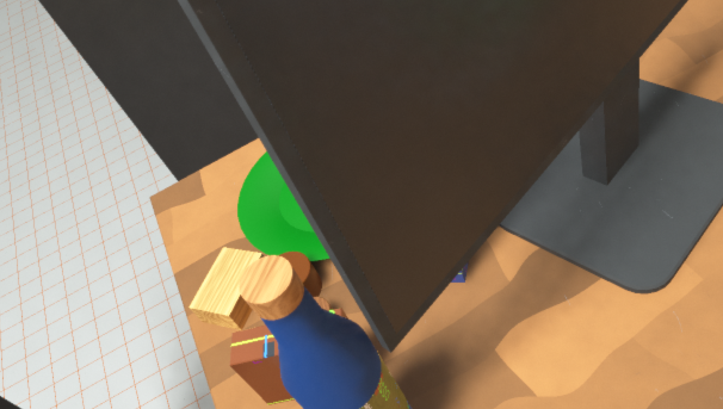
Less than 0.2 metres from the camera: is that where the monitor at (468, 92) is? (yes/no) no
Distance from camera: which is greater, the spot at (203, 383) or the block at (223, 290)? the spot at (203, 383)
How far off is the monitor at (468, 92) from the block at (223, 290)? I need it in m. 0.353 metres
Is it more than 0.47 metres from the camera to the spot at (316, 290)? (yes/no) yes
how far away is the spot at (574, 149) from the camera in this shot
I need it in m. 0.641 metres
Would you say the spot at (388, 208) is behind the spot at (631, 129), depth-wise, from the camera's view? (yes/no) no
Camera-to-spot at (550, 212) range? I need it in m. 0.603 metres
